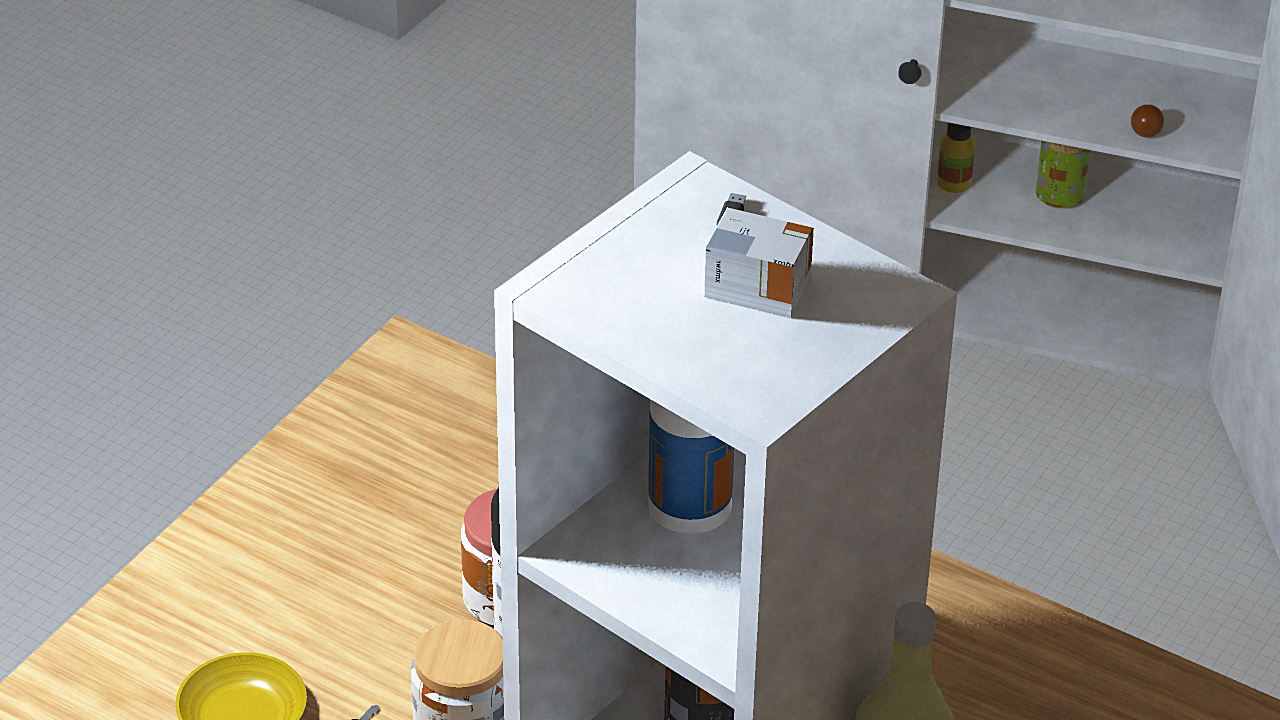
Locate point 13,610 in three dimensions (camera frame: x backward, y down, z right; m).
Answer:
(-3.720, 0.290, -0.724)

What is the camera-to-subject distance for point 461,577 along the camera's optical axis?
2813 millimetres

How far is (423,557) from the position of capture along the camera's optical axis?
9.289ft

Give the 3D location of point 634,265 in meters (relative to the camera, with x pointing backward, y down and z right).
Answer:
(-2.312, -0.068, -0.004)

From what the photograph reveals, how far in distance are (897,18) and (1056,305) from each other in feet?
1.735

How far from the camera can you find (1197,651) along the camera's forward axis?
3694 millimetres

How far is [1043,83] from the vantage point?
3.935 metres

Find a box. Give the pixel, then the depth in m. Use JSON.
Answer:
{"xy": [758, 262], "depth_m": 2.248}

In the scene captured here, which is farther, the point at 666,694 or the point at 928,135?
the point at 928,135

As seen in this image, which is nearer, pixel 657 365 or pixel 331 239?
pixel 657 365

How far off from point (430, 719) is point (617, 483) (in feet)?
0.869

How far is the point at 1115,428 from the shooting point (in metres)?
3.977

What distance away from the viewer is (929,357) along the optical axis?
2306 mm

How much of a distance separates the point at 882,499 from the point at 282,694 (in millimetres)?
615

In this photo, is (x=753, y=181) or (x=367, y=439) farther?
(x=753, y=181)

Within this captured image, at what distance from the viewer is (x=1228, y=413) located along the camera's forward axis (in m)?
3.956

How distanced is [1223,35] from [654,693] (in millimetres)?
1396

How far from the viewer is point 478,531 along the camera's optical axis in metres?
2.716
